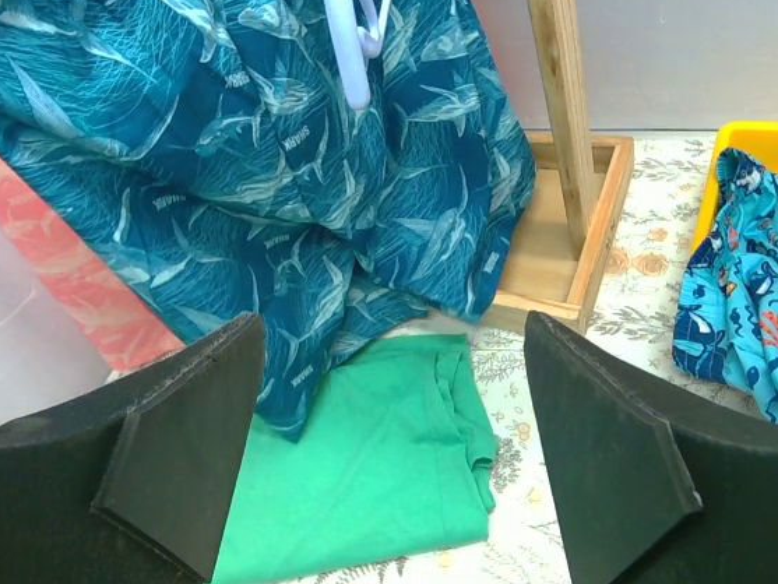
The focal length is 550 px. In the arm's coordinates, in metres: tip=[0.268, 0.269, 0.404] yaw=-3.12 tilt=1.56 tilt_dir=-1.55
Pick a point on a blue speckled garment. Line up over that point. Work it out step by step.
Blue speckled garment: pixel (774, 292)
Going straight down, the gripper lands at: (573, 570)
Gap right in the image: about 0.192 m
Gap up in the image: about 0.160 m
Image right, in the arm's axes = (cos(yaw), sin(yaw)) = (cos(-3.12), sin(-3.12)) = (-1.000, -0.022)
Image up, in the arm's axes = (-sin(yaw), cos(yaw)) = (0.022, -1.000)
Move = gap right * image right + gap up * image up = 0.192 * (-1.000, -0.022) + 0.160 * (0.022, -1.000) = (-0.188, -0.164) m
Goal = tip + move = (0.268, 0.269) + (-0.188, -0.164) = (0.080, 0.105) m
Distance to move = sqrt((-0.188)^2 + (-0.164)^2) = 0.249 m
Lined up before moving (within 0.02 m)? 0.249 >= 0.02, so no
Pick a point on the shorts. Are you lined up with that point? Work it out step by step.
Shorts: pixel (218, 125)
Going straight down, the gripper lands at: (573, 570)
Gap right in the image: about -0.156 m
Gap up in the image: about 0.234 m
Image right, in the arm's axes = (cos(yaw), sin(yaw)) = (cos(-3.12), sin(-3.12)) = (-1.000, -0.022)
Image up, in the arm's axes = (-sin(yaw), cos(yaw)) = (0.022, -1.000)
Move = gap right * image right + gap up * image up = -0.156 * (-1.000, -0.022) + 0.234 * (0.022, -1.000) = (0.161, -0.231) m
Goal = tip + move = (0.268, 0.269) + (0.161, -0.231) = (0.429, 0.038) m
Distance to move = sqrt(0.161^2 + (-0.231)^2) = 0.282 m
Lined up (within 0.02 m)? 0.282 >= 0.02, so no
